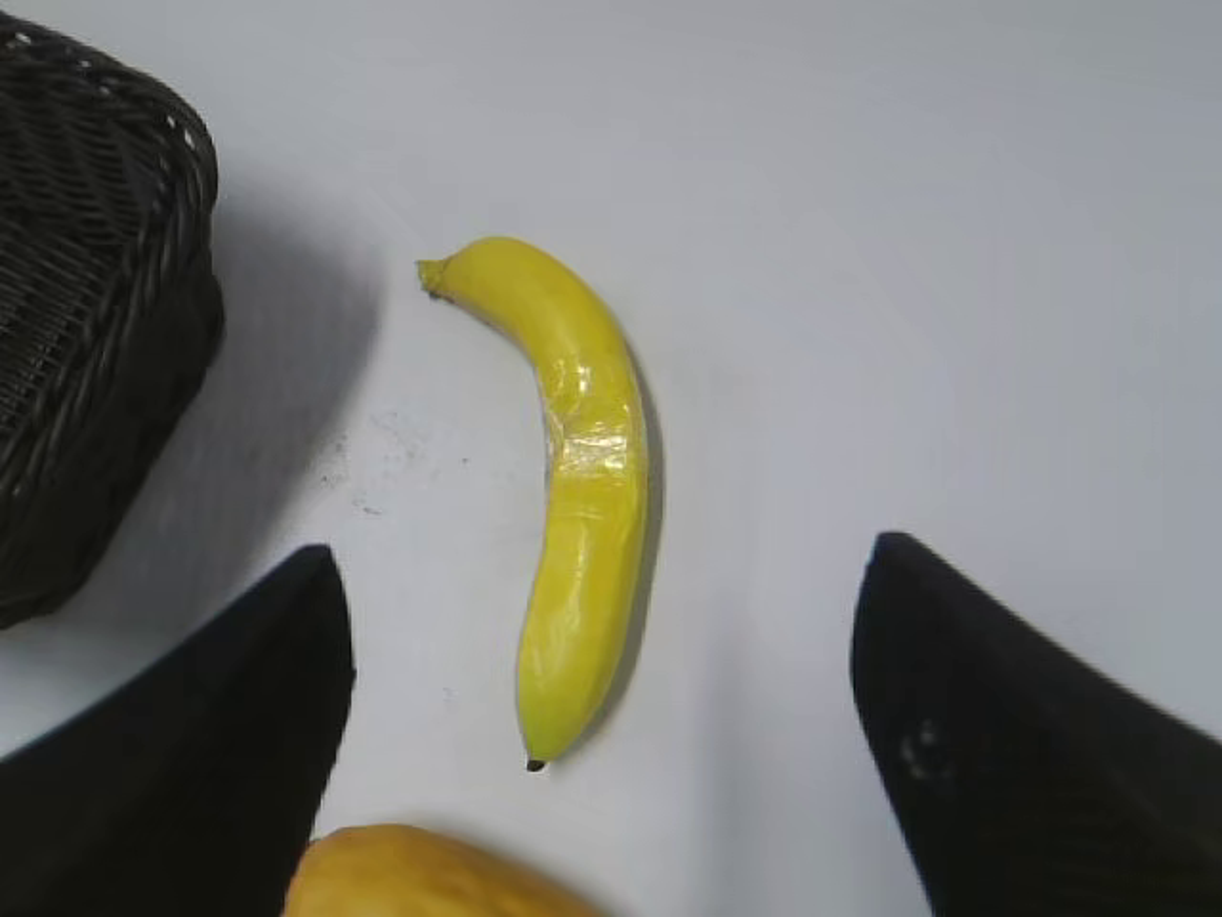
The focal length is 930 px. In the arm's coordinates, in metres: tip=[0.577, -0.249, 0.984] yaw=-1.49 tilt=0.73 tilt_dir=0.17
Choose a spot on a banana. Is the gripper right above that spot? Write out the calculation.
Banana: at (579, 488)
Where the gripper would land: (642, 678)
Offset right in the picture ≈ -0.017 m
Offset up in the picture ≈ 0.057 m
Picture right, in the arm's axes = (cos(yaw), sin(yaw)) = (cos(-1.49), sin(-1.49)) = (0.081, -0.997)
Picture up, in the arm's axes = (-sin(yaw), cos(yaw)) = (0.997, 0.081)
Move = offset right * picture right + offset up * picture up = -0.017 * (0.081, -0.997) + 0.057 * (0.997, 0.081) = (0.055, 0.022) m
Target = tip + move = (0.577, -0.249) + (0.055, 0.022) = (0.632, -0.227) m
Distance to move = sqrt(0.055^2 + 0.022^2) = 0.059 m
Lined up (within 0.02 m)? 0.059 >= 0.02, so no
